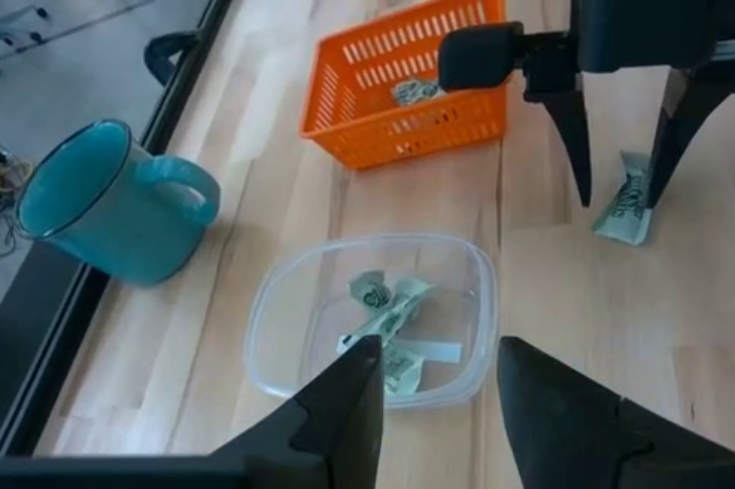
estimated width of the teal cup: 9.4 centimeters
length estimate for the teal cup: 13.8 centimeters
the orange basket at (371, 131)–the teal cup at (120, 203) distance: 18.9 centimeters
